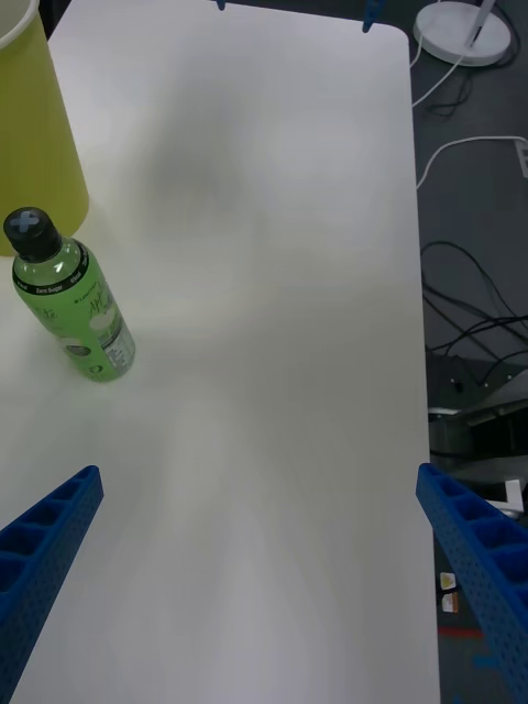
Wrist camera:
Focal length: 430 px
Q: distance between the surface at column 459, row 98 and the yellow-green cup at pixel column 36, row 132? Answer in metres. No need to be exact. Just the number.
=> 2.18
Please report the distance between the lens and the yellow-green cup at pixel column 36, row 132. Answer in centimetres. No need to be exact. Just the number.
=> 41
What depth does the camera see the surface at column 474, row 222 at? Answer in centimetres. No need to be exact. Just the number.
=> 165
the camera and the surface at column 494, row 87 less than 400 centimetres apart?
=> yes
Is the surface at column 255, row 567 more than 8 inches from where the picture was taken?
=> yes
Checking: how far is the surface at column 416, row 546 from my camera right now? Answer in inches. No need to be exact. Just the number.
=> 16
